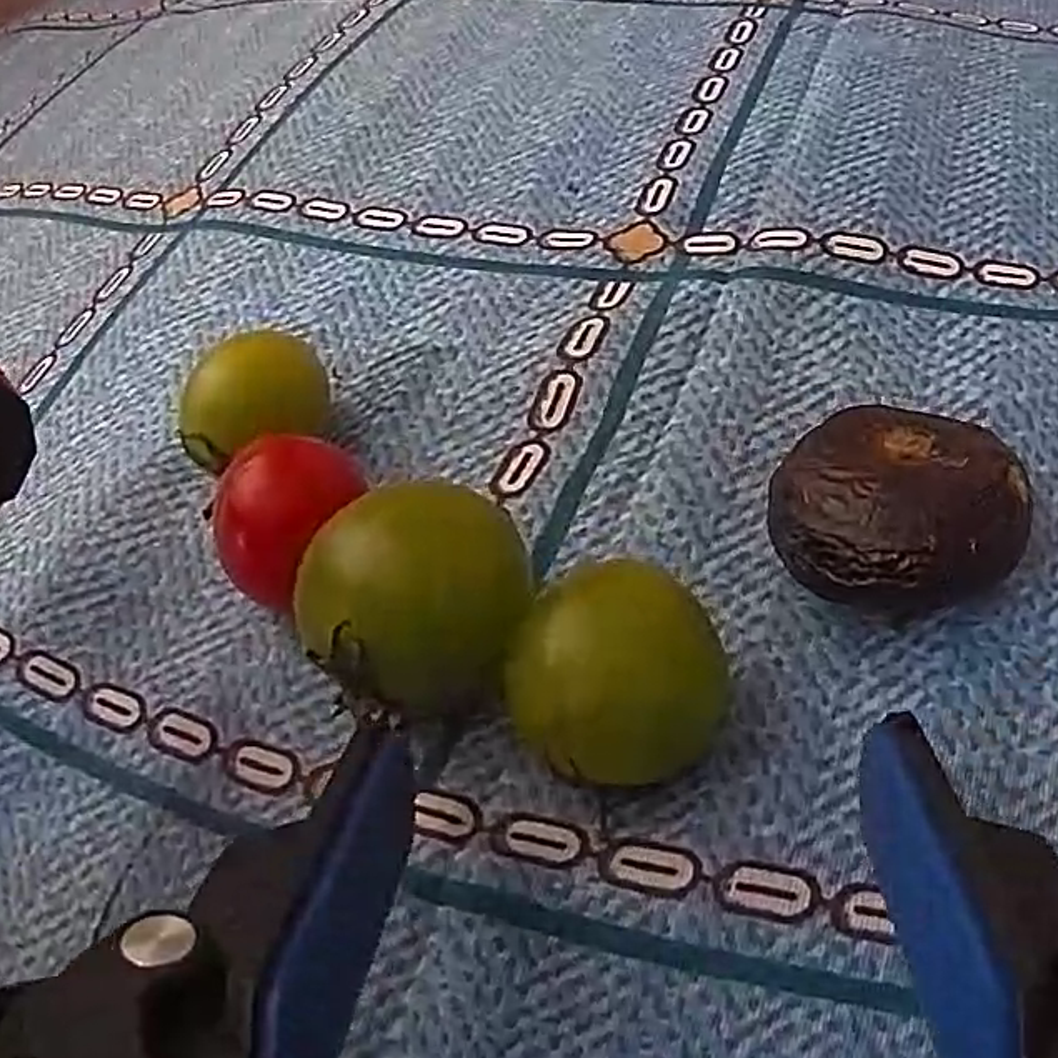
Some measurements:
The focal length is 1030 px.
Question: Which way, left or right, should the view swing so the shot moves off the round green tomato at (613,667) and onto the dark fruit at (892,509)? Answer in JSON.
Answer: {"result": "right"}

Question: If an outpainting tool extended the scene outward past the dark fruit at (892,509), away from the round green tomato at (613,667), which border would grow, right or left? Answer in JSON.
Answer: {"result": "right"}

